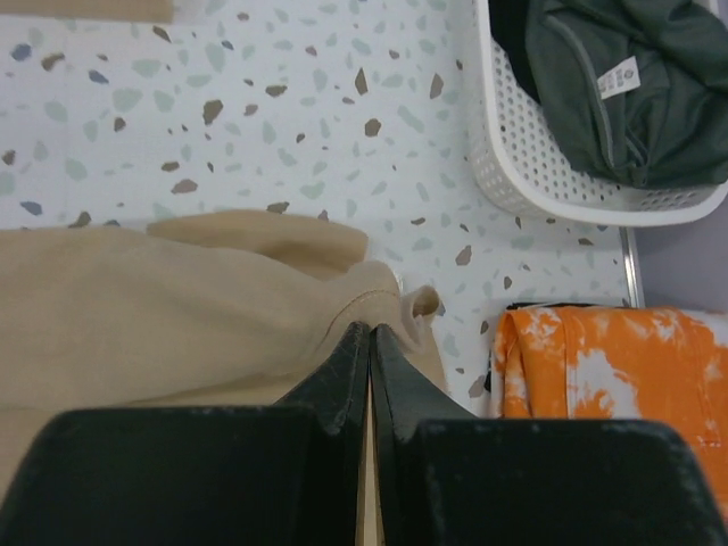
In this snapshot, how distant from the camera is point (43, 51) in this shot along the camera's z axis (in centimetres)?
35.5

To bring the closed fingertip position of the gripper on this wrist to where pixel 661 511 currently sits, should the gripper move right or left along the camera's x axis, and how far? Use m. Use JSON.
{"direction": "right", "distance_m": 0.020}

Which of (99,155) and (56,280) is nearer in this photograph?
(56,280)

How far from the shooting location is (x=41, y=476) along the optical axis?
0.101ft

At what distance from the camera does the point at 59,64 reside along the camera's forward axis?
0.356 meters

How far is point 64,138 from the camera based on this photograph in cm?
35.0

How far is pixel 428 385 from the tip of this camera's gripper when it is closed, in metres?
0.058

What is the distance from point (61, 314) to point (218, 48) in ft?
0.833

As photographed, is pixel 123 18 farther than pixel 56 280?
Yes

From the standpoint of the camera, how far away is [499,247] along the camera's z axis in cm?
42.5

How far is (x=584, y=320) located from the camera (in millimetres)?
379

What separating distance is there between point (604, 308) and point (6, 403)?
0.468 meters

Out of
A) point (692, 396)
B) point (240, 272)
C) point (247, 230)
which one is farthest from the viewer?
point (692, 396)

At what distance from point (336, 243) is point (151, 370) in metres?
0.164

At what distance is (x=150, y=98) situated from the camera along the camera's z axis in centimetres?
36.9

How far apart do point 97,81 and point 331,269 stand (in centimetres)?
24.5

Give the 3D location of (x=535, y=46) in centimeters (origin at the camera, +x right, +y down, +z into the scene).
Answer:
(15.6, -22.5, 42.7)

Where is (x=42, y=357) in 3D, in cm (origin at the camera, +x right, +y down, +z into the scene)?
(-22.3, 5.2, 29.8)

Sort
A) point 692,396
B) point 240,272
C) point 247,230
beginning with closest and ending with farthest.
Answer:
1. point 240,272
2. point 247,230
3. point 692,396

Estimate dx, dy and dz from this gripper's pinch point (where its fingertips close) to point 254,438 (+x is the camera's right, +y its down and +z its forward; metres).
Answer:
(-0.007, -0.006, -0.117)

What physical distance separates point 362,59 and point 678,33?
0.265 metres

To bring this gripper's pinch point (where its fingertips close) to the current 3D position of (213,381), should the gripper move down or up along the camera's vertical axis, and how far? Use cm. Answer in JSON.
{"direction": "down", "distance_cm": 5.2}

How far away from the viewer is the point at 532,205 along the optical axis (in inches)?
13.61

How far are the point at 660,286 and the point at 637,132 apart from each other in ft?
0.560

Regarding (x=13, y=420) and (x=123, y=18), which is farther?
(x=123, y=18)

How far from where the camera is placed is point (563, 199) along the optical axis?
0.441 m

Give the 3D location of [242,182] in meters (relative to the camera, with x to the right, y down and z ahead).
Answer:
(-0.110, -0.082, 0.378)
